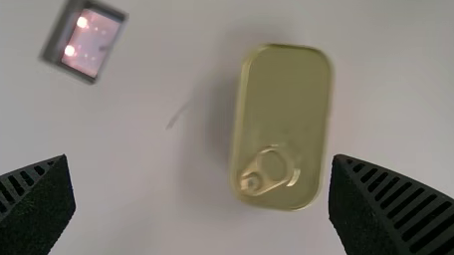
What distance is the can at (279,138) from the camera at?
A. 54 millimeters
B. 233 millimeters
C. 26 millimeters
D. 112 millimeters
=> B
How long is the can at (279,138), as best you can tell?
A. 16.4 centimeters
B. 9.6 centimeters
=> B
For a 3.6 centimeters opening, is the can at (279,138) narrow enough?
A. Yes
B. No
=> B
